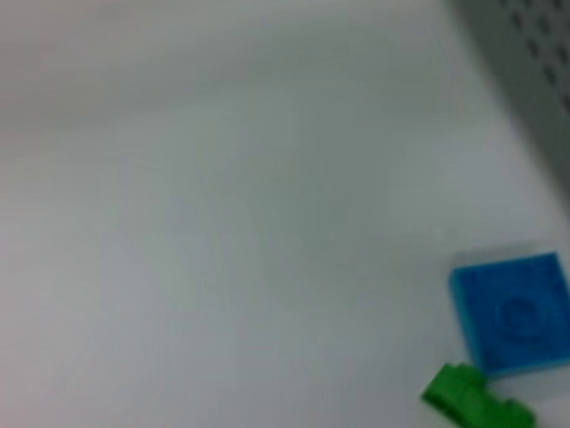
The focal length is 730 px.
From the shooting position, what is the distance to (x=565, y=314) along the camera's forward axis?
0.708 ft

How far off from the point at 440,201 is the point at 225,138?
0.076 meters

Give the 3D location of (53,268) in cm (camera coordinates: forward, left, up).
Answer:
(23.4, 7.4, -1.7)

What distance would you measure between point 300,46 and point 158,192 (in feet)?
0.255

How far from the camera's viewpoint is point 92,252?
0.236m

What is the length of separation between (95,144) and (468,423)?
0.495 feet

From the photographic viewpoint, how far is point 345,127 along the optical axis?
256 mm

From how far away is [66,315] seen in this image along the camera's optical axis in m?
0.227

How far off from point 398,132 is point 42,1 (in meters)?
0.144

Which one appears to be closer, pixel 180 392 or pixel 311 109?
pixel 180 392

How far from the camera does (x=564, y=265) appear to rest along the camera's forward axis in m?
0.233

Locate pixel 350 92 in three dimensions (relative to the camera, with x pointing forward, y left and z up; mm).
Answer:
(262, -23, 44)

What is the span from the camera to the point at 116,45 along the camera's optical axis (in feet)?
0.890

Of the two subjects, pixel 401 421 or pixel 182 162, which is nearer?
pixel 401 421

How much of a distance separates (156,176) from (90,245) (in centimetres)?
3.2

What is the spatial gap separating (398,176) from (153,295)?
3.55 inches

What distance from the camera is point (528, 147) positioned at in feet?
0.817

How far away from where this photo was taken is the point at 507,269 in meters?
0.222

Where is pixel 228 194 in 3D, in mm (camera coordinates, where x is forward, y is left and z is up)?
(244, 19, 6)

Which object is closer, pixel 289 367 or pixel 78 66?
pixel 289 367

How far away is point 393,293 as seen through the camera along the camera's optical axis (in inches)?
9.04
